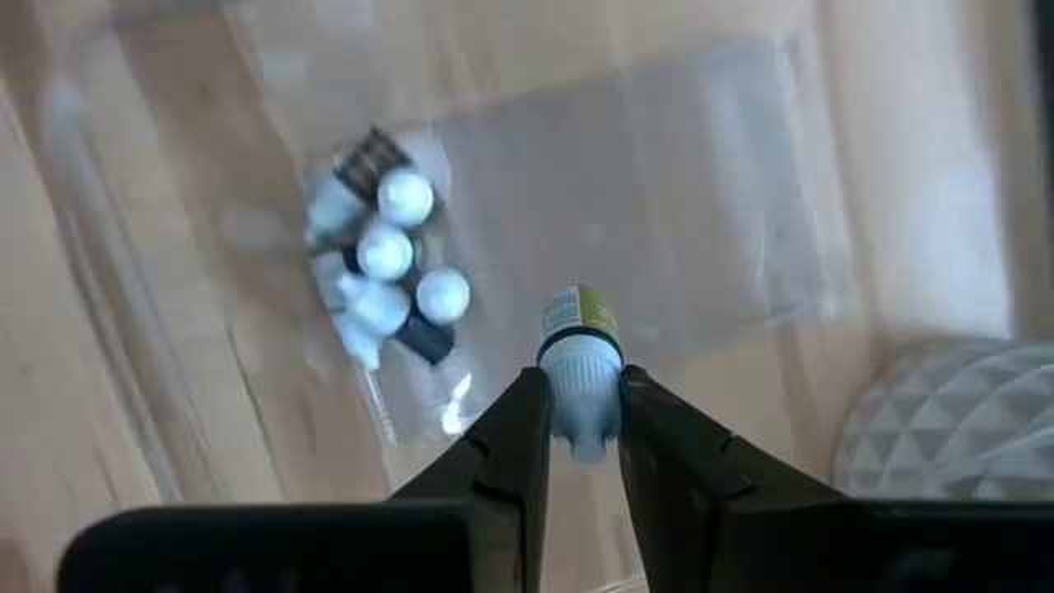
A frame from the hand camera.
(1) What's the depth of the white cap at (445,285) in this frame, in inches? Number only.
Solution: 7.6
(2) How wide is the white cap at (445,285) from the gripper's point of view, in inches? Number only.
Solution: 0.7
